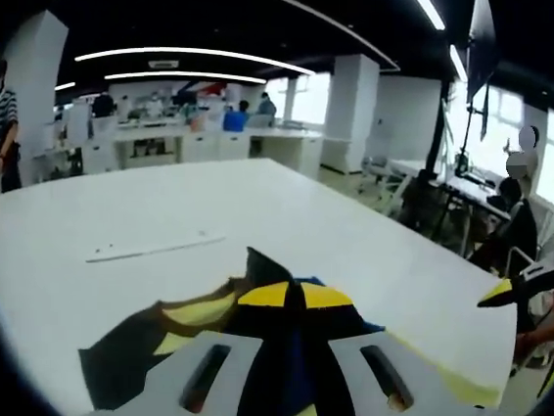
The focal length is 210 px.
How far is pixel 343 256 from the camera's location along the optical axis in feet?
1.23

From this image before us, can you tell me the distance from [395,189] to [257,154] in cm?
254.4

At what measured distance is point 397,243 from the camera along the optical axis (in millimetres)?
427

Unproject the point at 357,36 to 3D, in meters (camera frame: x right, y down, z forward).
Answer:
(1.281, -2.832, 2.376)

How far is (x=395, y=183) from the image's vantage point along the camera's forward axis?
219.5 cm

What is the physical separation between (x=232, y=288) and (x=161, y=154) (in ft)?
16.32

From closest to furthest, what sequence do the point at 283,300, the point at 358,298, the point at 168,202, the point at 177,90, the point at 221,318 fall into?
the point at 283,300 < the point at 221,318 < the point at 358,298 < the point at 168,202 < the point at 177,90

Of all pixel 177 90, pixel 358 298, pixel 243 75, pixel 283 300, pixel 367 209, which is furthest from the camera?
pixel 243 75

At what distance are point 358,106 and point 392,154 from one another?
1.32 metres

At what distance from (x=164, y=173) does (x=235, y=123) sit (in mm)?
1917

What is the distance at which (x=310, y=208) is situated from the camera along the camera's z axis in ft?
1.85

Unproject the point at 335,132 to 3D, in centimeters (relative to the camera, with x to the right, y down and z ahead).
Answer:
(119.6, -156.2, 399.9)

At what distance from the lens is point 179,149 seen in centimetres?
217.9

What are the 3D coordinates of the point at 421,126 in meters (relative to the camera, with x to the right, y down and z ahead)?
(2.979, -1.667, 3.315)

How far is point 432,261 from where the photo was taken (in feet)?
1.17

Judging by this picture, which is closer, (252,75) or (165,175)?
(165,175)

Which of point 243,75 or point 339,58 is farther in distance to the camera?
point 243,75

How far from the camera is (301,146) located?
2.87 m

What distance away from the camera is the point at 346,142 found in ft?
11.87

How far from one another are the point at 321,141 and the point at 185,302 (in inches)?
123.76

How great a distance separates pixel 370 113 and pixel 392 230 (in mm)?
4158

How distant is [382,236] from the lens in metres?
0.45

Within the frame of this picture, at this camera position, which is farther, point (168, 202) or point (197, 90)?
point (197, 90)
